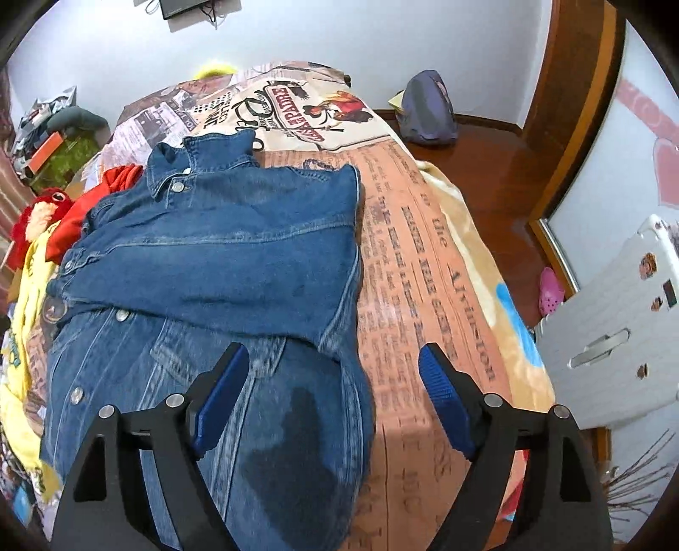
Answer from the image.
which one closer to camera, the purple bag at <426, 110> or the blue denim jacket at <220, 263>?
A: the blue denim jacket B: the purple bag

A

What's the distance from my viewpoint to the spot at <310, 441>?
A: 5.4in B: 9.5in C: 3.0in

A

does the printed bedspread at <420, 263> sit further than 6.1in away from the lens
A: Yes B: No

A

